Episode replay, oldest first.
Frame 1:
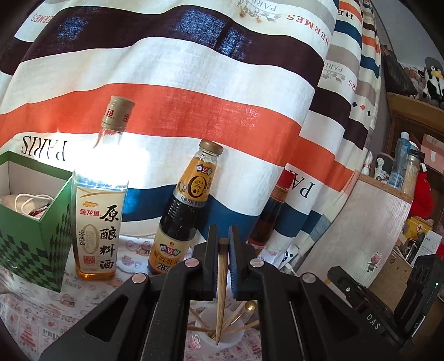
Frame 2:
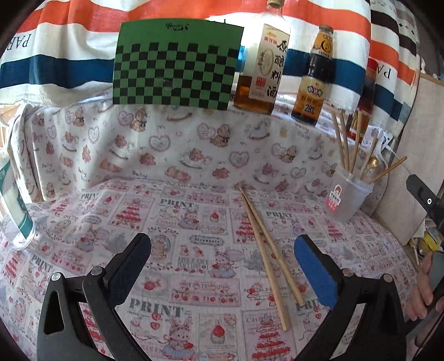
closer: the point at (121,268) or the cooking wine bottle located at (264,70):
the point at (121,268)
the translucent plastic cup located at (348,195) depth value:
0.256 m
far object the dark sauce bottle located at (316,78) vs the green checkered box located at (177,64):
the dark sauce bottle
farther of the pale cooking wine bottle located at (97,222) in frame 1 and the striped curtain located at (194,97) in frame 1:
the striped curtain
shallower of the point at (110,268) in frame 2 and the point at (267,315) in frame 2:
the point at (110,268) in frame 2
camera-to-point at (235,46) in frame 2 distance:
0.166 m
